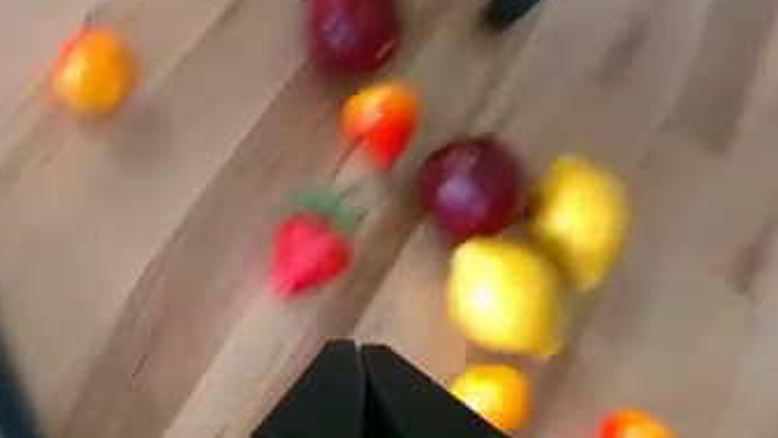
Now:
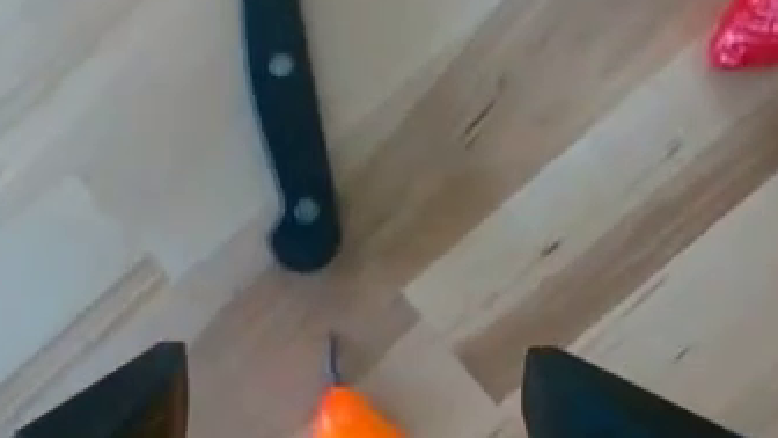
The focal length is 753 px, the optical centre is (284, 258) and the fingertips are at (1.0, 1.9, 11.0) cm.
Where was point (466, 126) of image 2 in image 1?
[135, 370]
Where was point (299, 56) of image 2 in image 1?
out of view
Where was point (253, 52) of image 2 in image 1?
out of view
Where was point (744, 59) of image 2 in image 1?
[294, 288]
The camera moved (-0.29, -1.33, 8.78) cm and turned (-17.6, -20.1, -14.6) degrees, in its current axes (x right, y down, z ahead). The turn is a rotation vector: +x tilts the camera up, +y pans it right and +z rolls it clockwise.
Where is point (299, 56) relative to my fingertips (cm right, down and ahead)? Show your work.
Match in image 1: out of view, so can't triangulate
Depth ≈ 20.6 cm
Right of the camera = (x - centre x) * depth / focal length = (299 - 284) * 20.6 / 753 = 0.4 cm
Down from the camera = (y - centre y) * depth / focal length = (56 - 258) * 20.6 / 753 = -5.5 cm
From the fingertips = (right, down, depth) - fingertips = (0.4, -5.5, 20.6) - (1.0, 1.9, 11.0) = (-0.6, -7.4, 9.6) cm
Between the fingers? no
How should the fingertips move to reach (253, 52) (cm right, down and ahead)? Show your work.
Match in image 1: out of view, so can't triangulate
Depth ≈ 20.6 cm
Right of the camera = (x - centre x) * depth / focal length = (253 - 284) * 20.6 / 753 = -0.8 cm
Down from the camera = (y - centre y) * depth / focal length = (52 - 258) * 20.6 / 753 = -5.6 cm
From the fingertips = (right, down, depth) - fingertips = (-0.8, -5.6, 20.6) - (1.0, 1.9, 11.0) = (-1.8, -7.5, 9.6) cm
Between the fingers? no
